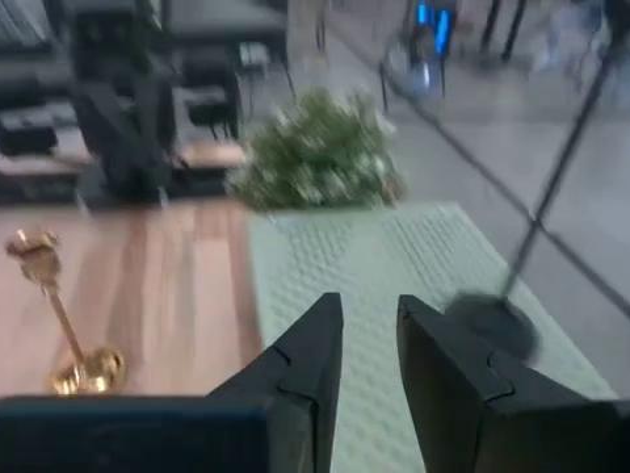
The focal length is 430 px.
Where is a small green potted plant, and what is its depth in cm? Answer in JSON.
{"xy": [319, 166], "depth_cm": 41.4}
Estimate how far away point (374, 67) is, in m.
3.99
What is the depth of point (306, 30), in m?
4.61
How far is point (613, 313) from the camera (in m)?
1.75
